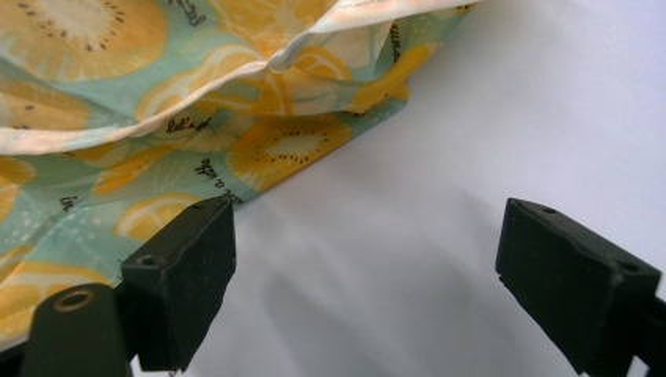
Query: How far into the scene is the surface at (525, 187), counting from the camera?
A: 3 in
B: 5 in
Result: B: 5 in
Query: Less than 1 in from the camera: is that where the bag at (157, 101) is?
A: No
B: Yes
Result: A: No
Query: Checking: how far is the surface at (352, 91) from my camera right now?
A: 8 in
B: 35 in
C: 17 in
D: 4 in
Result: D: 4 in
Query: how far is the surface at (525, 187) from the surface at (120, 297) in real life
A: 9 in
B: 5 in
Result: B: 5 in
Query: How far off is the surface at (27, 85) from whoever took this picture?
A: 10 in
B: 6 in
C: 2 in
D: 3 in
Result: D: 3 in
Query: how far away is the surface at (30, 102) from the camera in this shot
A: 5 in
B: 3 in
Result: B: 3 in
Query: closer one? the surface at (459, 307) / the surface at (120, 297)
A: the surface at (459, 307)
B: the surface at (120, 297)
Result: B: the surface at (120, 297)
